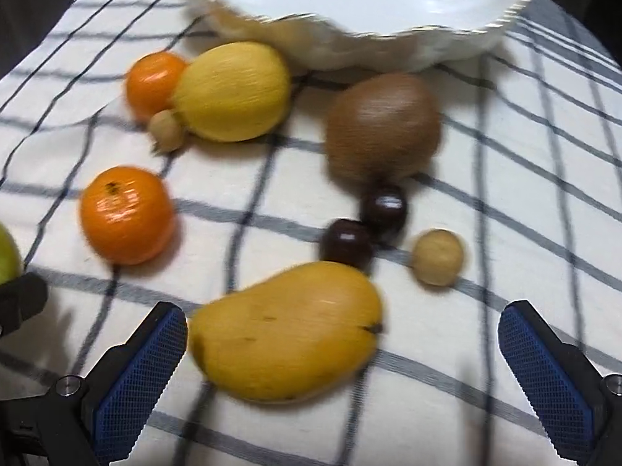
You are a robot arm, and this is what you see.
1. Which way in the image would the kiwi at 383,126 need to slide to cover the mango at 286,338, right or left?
Left.
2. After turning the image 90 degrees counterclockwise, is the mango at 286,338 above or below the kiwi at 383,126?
Below.
